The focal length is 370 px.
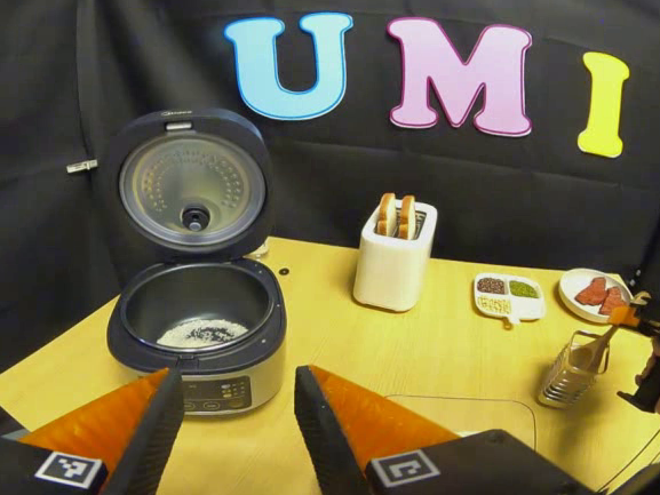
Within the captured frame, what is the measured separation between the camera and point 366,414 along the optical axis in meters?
0.114

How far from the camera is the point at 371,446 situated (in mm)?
94

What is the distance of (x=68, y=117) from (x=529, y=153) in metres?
1.277

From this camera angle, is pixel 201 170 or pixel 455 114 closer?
pixel 201 170

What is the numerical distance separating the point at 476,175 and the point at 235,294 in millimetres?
657

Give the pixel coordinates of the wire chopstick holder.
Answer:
(570, 369)

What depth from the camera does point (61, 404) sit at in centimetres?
38.6

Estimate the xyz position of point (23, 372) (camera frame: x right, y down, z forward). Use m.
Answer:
(-0.476, 0.259, 0.417)

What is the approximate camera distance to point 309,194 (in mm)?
966

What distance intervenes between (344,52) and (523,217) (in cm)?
64.8

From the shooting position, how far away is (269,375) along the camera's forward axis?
408 mm

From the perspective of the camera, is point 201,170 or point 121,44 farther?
point 121,44

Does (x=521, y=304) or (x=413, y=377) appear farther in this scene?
(x=521, y=304)

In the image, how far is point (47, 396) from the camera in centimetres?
39.1

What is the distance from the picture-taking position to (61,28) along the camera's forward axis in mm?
687

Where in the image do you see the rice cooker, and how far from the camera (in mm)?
(198, 349), 369 mm

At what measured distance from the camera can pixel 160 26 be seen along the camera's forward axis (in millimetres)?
787

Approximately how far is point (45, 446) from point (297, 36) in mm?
950

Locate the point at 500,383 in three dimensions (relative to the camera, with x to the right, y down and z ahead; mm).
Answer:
(279, 245, 498)
